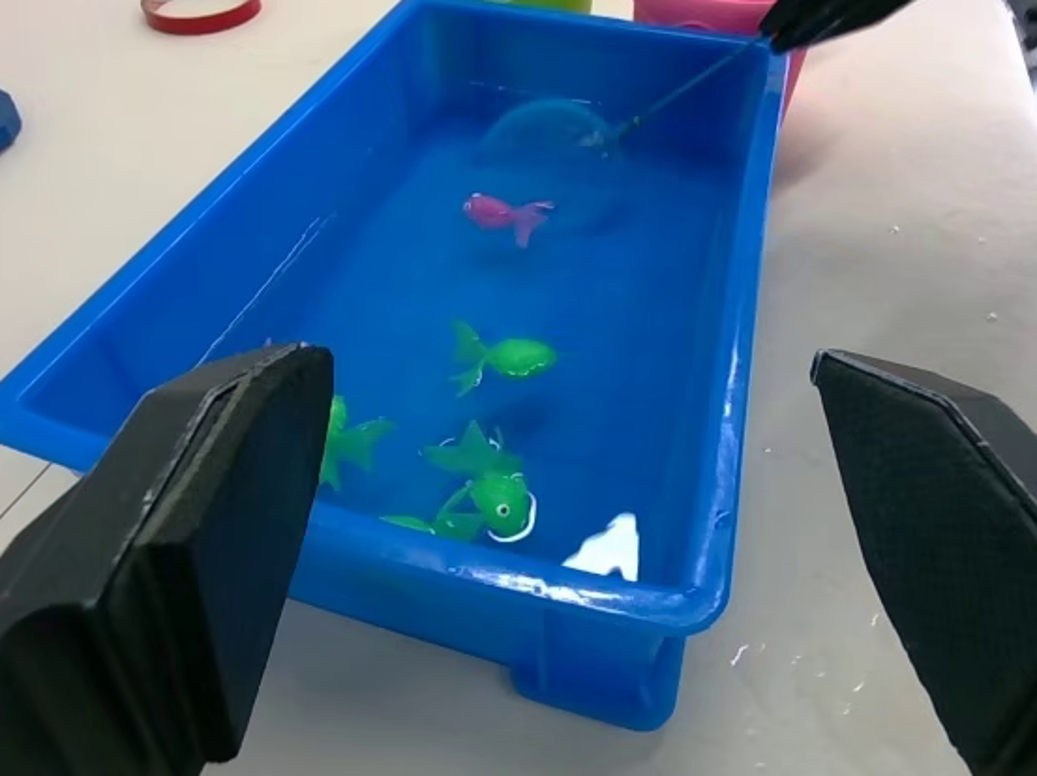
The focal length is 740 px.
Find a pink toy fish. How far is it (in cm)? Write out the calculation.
Pixel: (486, 212)
Endpoints: (468, 216), (541, 224)
Size in the image = sqrt((541 - 468)**2 + (224 - 216)**2) = 73 px
True size ~ 3.4 cm
Depth = focal length * true size / size in the image = 740 * 3.4 / 73 = 34.5 cm
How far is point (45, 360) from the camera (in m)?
0.20
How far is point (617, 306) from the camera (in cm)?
30.7
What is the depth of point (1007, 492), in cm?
6.3
